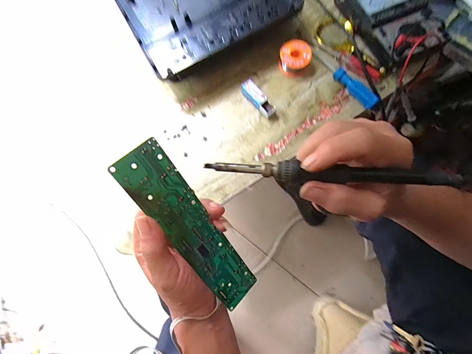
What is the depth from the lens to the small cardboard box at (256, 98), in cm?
46.1
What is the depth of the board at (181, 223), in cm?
26.1
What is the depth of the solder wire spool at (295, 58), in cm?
47.2
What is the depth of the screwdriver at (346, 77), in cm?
46.2
